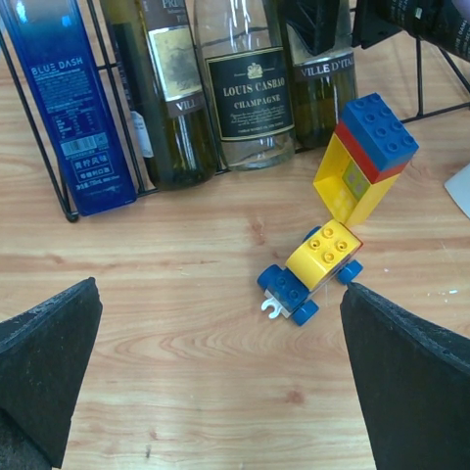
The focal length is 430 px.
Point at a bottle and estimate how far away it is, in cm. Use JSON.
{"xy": [148, 23], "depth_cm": 35.9}
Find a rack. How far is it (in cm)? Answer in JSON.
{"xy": [108, 66], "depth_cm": 39.4}
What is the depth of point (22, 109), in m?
0.514
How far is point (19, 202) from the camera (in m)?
0.463
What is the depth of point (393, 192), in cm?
47.8
